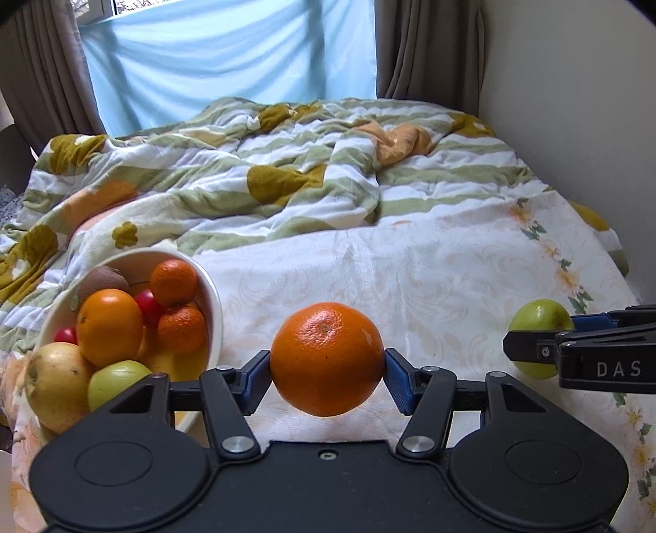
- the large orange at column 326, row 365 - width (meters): 0.050
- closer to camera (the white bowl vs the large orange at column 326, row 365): large orange
